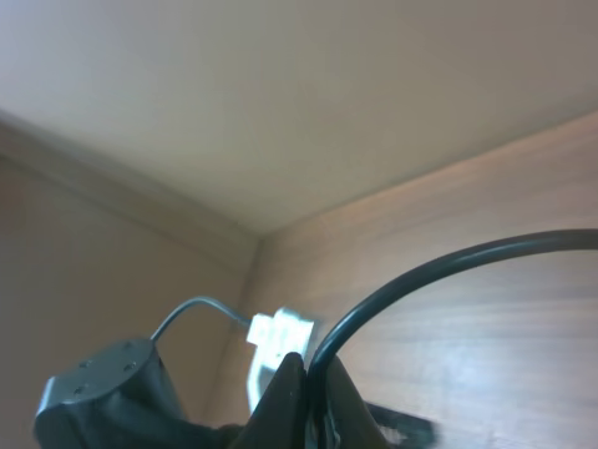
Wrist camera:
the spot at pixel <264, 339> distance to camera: 26.3 cm.
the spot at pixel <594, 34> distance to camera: 40.1 cm.
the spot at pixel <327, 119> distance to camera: 63.8 cm.
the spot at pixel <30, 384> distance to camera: 82.4 cm.
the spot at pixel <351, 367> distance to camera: 61.9 cm.
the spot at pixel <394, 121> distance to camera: 60.1 cm.
